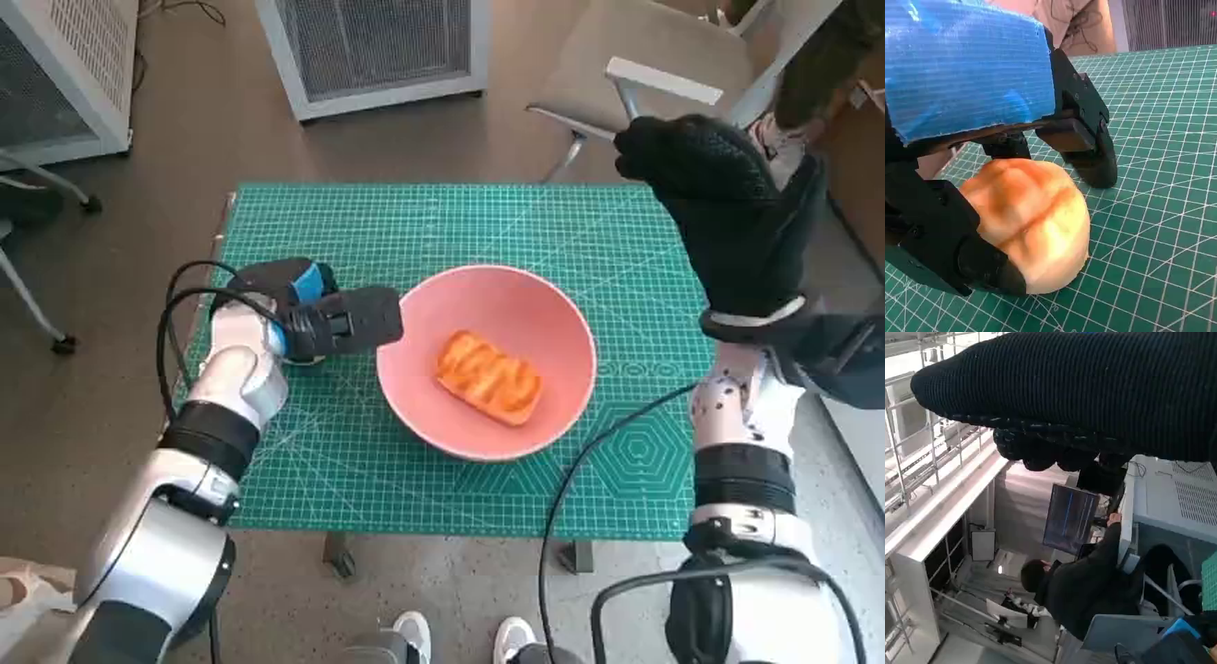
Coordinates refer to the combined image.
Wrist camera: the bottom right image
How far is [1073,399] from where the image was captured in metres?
0.07

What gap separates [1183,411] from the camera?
62 millimetres

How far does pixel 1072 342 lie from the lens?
2.68 inches

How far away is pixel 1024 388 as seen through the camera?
7.2 cm

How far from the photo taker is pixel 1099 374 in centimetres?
6.5

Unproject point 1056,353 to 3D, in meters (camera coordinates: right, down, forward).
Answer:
(0.001, -0.035, 0.068)

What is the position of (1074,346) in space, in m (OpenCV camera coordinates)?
(0.006, -0.037, 0.068)

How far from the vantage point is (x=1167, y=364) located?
0.06m

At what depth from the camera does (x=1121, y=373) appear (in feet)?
0.21

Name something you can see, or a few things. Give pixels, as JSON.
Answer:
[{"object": "seated person", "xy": [1085, 584]}]

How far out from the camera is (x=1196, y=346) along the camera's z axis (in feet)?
0.19

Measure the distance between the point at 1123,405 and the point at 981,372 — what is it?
1.53 inches

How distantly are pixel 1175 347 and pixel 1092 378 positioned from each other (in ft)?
0.06
